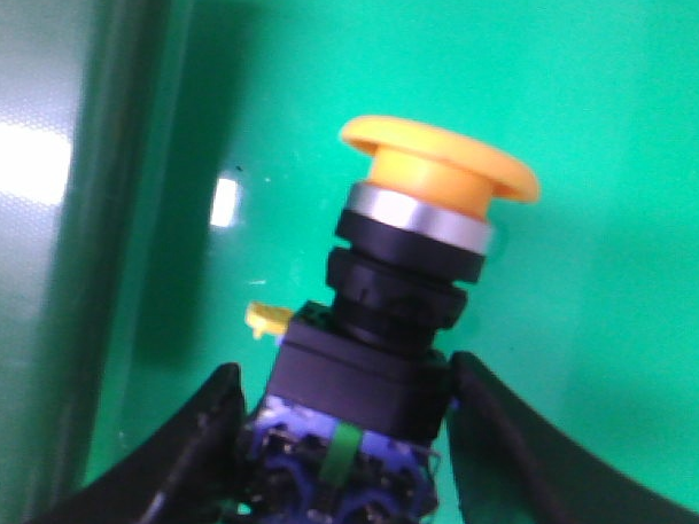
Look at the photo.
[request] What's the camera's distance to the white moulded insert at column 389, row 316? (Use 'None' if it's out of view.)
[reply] None
[request] Given 30cm, is point column 154, row 235 nearer the camera than that?
[reply] yes
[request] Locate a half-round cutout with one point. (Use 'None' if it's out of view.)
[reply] None
[request] Find the green belt and give the pixel. (Use 'None' if it's out of view.)
[reply] column 620, row 101
[request] Does this frame include the button?
[reply] yes
